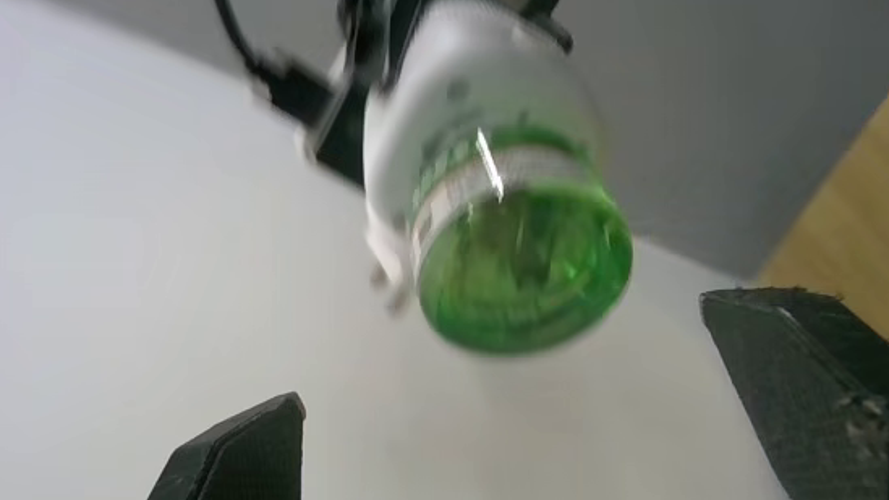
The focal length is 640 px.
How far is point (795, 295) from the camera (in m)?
0.085
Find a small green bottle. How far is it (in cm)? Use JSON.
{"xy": [523, 295], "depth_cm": 14.6}
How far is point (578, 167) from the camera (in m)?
0.137
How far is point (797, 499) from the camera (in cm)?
8.1
